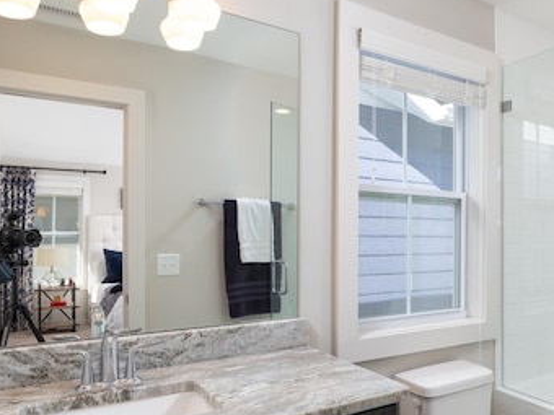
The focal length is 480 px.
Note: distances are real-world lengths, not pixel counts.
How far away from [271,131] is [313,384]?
905 millimetres

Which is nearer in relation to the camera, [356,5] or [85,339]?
[85,339]

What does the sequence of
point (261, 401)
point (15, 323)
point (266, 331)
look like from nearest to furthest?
point (261, 401) → point (15, 323) → point (266, 331)

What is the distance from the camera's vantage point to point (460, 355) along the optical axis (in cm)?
210

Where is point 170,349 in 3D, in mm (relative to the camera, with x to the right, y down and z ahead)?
(-317, 438, 1510)

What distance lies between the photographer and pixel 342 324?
1777 mm

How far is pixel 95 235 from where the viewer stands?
4.99 ft

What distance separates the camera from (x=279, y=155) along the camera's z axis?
176 centimetres

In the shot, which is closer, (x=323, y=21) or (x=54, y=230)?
(x=54, y=230)

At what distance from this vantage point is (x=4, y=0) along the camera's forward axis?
1.37 meters

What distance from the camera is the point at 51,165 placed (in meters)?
1.46

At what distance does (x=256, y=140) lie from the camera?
1747 millimetres

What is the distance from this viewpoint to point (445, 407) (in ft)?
5.59

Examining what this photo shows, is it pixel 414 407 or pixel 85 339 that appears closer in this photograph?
pixel 85 339

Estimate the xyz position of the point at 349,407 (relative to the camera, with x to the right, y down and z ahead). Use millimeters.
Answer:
(179, 490, 1128)

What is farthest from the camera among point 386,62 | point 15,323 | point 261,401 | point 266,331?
point 386,62

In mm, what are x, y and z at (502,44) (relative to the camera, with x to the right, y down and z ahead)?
(1130, -811, 2327)

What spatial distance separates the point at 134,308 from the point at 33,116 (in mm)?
602

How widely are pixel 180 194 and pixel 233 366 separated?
1.89ft

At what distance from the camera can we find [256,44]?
68.7 inches

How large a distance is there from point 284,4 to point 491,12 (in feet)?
3.81

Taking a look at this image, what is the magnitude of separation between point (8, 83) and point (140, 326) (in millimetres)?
750

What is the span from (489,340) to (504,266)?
38 centimetres
